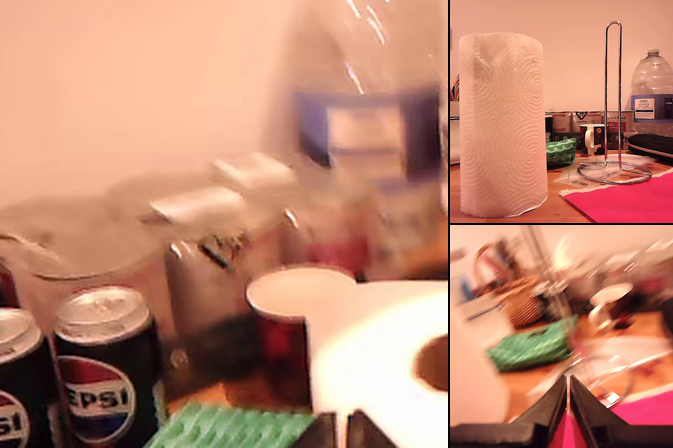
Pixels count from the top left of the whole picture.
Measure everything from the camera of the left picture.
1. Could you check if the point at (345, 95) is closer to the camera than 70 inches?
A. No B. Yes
B. Yes
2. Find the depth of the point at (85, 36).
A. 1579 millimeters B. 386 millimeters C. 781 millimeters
C. 781 millimeters
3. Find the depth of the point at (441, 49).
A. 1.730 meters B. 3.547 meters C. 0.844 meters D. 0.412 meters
C. 0.844 meters
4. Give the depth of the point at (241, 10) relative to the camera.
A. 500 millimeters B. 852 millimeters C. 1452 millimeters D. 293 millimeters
B. 852 millimeters
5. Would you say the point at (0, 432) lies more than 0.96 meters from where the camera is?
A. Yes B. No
B. No
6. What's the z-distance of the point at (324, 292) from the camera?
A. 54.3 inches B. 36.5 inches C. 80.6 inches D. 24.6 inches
D. 24.6 inches
